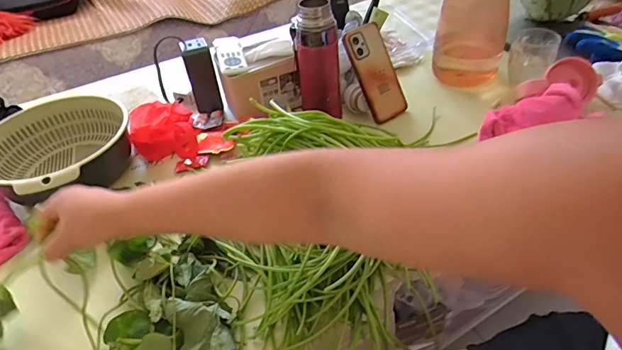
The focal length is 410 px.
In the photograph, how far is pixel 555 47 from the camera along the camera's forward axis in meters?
0.719

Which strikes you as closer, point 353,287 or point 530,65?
point 353,287

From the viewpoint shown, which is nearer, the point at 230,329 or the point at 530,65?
the point at 230,329

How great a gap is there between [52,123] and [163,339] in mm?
467

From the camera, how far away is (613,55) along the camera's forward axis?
2.610 feet

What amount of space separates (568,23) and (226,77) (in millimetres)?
813

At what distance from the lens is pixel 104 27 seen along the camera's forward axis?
4.337ft

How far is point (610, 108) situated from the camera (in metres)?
0.714

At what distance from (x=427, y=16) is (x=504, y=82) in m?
0.392

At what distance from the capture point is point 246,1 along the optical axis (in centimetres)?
147.0

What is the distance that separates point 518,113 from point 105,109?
0.683m

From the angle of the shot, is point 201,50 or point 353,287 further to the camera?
point 201,50

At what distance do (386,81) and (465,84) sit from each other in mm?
181

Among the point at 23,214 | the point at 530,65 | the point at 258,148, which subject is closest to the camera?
the point at 258,148

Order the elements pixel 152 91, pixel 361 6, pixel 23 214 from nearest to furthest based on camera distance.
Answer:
pixel 23 214, pixel 152 91, pixel 361 6

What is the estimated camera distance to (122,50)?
1308mm

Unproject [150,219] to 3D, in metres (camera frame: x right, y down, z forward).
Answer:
(-0.155, 0.042, 0.399)

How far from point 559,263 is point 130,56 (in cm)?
136.6

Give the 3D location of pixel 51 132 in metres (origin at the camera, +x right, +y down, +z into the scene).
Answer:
(-0.441, -0.072, 0.701)

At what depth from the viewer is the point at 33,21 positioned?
1.405 metres

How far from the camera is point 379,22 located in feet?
2.345

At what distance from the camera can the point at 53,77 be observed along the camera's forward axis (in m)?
1.258

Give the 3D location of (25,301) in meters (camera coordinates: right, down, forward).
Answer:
(-0.329, 0.145, 0.475)
